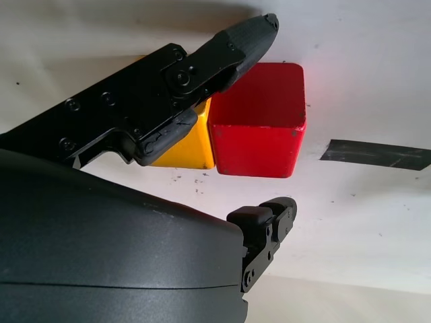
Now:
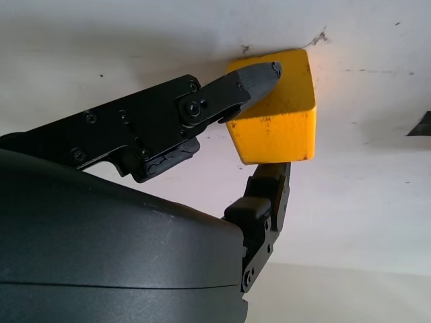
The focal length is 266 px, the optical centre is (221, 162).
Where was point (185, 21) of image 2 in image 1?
[91, 42]
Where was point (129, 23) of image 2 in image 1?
[36, 38]
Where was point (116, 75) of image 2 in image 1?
[33, 85]
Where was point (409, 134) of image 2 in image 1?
[319, 158]
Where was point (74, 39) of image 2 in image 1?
out of view
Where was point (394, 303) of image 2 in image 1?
[338, 311]
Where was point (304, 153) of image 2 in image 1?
moved
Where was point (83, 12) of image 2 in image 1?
out of view
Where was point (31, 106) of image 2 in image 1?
out of view
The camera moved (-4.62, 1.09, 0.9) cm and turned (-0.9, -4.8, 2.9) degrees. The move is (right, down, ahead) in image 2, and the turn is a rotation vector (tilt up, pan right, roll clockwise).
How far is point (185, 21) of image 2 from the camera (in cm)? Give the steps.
Match in image 1: (91, 42)
Lens distortion: small
With the camera's turn undone = (91, 42) rotated by (0.9, 4.8, -2.9) degrees = (111, 48)
Disparity in x = 111 - 185 = -74 px
Pixels from centre = 111 - 221 = -110 px
Depth = (focal length × move right - pixels from centre × move ahead) / disparity = (266 × (-4.62) - (-110) × 0.9) / (-74) = (-1228.92 - (-99)) / (-74) = -1129.92 / (-74) = 15.3 cm
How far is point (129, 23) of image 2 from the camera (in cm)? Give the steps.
Match in image 1: (36, 38)
Lens distortion: small
With the camera's turn undone = (36, 38) rotated by (0.9, 4.8, -2.9) degrees = (60, 48)
Disparity in x = 60 - 129 = -69 px
Pixels from centre = 60 - 221 = -161 px
Depth = (focal length × move right - pixels from centre × move ahead) / disparity = (266 × (-4.62) - (-161) × 0.9) / (-69) = (-1228.92 - (-144.9)) / (-69) = -1084.02 / (-69) = 15.7 cm
